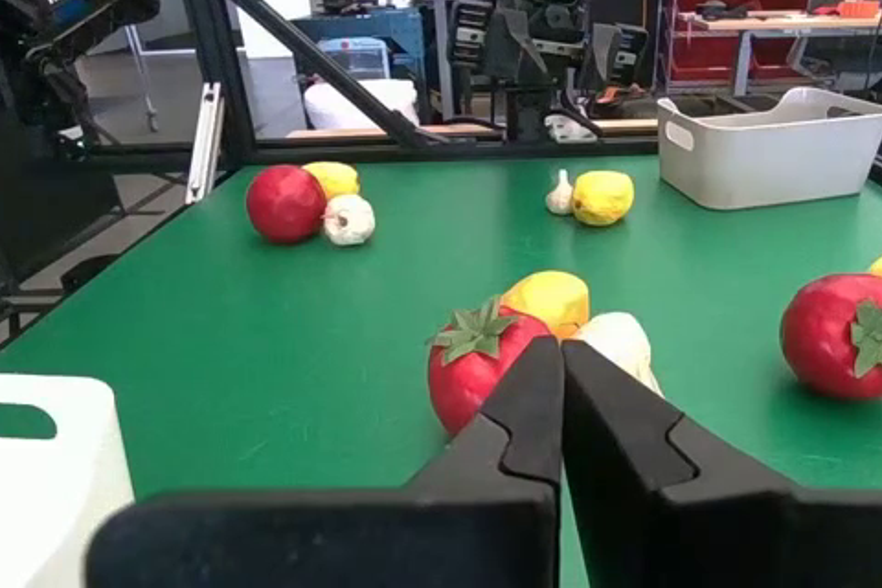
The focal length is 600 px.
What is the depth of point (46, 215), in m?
2.614
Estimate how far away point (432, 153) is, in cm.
73.0
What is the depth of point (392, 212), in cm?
58.9
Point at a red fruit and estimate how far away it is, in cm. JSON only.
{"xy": [857, 327], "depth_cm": 28.9}
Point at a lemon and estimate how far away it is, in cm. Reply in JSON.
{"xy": [603, 190], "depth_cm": 52.3}
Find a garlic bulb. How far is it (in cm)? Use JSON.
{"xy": [350, 221], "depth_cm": 50.1}
